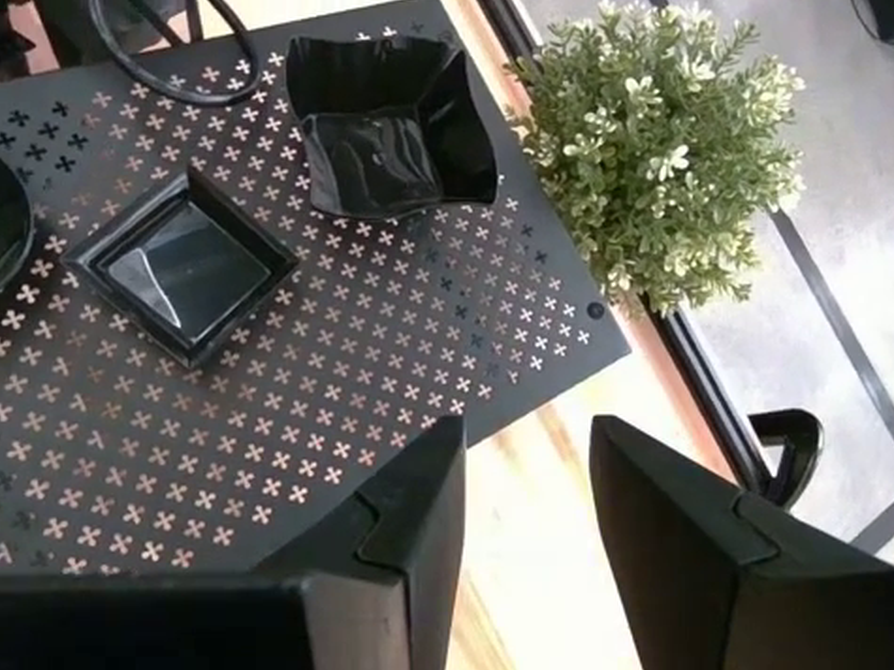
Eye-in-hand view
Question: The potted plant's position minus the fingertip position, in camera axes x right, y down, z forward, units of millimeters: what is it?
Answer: (88, -139, 218)

